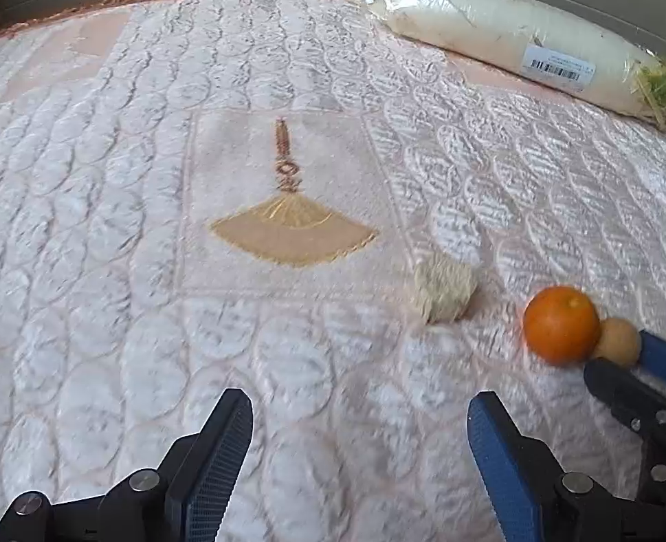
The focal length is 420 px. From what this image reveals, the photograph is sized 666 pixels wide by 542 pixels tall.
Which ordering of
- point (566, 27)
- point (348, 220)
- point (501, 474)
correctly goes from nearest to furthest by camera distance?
point (501, 474)
point (348, 220)
point (566, 27)

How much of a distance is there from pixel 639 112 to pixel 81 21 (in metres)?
0.546

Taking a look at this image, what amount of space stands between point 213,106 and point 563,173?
0.741 ft

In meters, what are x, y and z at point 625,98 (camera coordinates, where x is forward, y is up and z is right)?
(0.273, 0.151, 0.242)

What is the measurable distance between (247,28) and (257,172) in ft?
0.615

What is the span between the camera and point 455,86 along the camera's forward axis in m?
0.281

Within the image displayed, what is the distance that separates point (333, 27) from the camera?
319mm

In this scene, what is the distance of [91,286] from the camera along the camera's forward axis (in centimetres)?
16.7

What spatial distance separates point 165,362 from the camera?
0.502 ft

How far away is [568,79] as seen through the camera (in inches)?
11.00

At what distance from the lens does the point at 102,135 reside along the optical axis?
8.79 inches

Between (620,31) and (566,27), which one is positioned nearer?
(566,27)

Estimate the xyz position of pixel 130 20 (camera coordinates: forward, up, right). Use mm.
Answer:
(322, 243, -196)

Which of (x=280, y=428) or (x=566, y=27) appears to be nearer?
(x=280, y=428)

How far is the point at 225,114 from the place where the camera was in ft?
0.786

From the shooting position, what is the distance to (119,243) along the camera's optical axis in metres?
0.182

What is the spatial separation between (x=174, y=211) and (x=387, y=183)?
10.9 centimetres

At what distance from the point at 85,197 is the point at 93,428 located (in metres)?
0.122

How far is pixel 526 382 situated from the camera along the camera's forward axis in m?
0.161

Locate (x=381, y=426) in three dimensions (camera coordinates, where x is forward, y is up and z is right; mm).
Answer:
(147, -57, 17)

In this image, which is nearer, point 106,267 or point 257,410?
point 257,410

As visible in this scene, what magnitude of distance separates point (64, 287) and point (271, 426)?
114 mm

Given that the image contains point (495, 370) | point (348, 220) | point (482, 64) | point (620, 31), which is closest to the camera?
point (495, 370)
